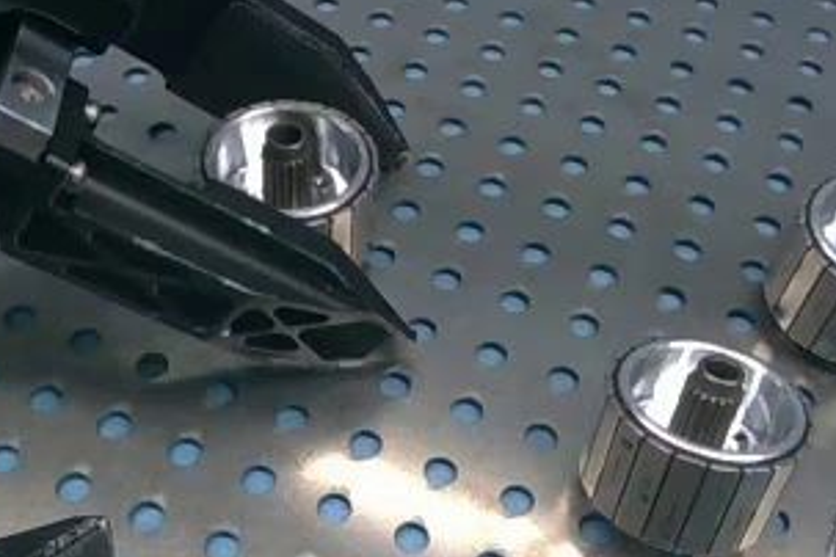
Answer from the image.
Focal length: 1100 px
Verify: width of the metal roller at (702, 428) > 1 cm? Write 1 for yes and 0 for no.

1

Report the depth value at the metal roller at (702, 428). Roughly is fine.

20 cm

